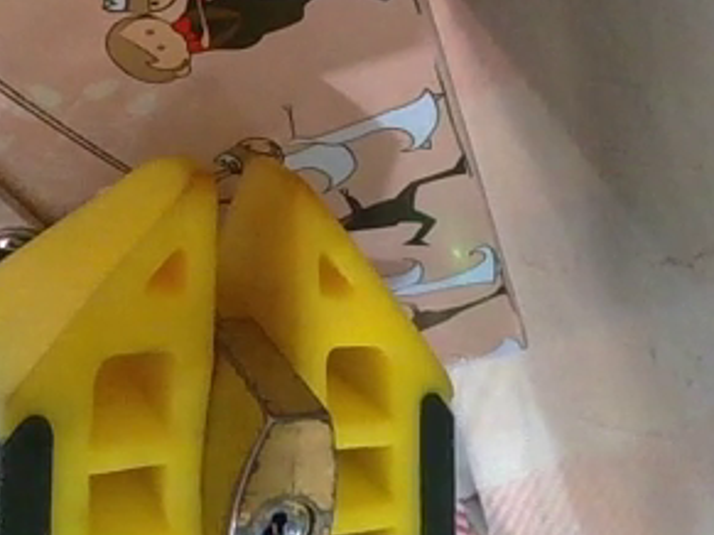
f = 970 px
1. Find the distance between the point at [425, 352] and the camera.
Its depth is about 134 millimeters.
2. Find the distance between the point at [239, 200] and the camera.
Its depth is about 134 millimeters.
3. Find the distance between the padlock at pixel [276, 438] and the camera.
Its depth is about 106 millimeters.
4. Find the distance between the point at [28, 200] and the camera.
Its depth is about 153 millimeters.
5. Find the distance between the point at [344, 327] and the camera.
Its depth is about 126 millimeters.
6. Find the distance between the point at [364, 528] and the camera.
Its depth is about 128 millimeters.
